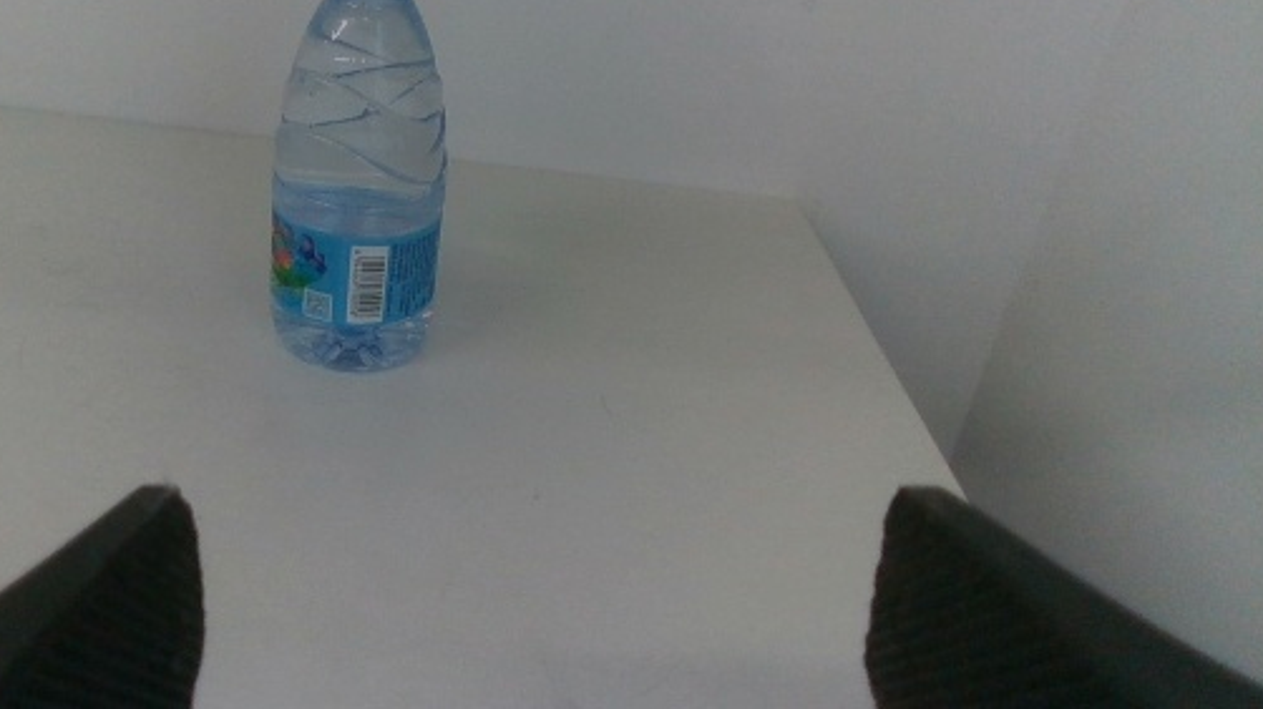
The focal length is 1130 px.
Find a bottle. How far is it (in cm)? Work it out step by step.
Location: (361, 142)
Edge pixels: (275, 142), (443, 151)
Apparent span = √((443 - 275)² + (151 - 142)²) = 168 px
Real span ≈ 6.4 cm
Depth = focal length × real span / apparent span = 1130 × 6.4 / 168 = 43.0 cm
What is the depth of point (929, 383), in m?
0.724
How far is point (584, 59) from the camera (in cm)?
62.8
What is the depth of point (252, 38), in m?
0.619
